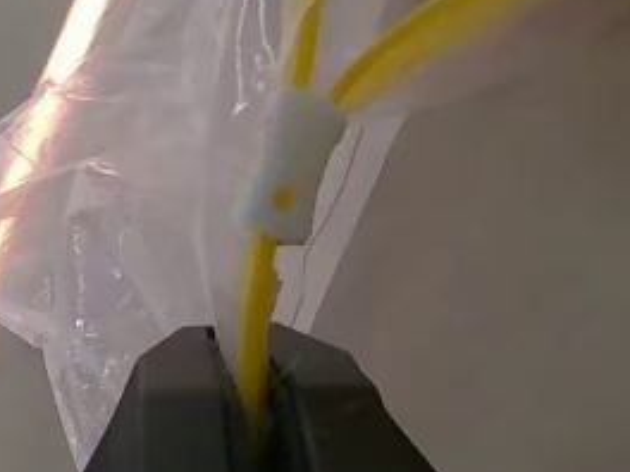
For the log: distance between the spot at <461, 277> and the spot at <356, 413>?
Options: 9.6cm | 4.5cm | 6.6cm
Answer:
6.6cm
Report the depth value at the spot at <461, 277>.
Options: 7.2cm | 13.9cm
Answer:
13.9cm
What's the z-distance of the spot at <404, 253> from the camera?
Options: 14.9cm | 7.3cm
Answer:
14.9cm
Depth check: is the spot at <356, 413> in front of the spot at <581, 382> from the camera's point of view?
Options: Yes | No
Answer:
Yes
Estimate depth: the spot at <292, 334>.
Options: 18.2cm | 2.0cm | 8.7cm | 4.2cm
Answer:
8.7cm
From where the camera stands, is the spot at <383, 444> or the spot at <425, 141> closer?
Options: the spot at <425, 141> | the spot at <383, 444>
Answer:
the spot at <383, 444>
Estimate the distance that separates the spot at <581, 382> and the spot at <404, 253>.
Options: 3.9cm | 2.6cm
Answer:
3.9cm
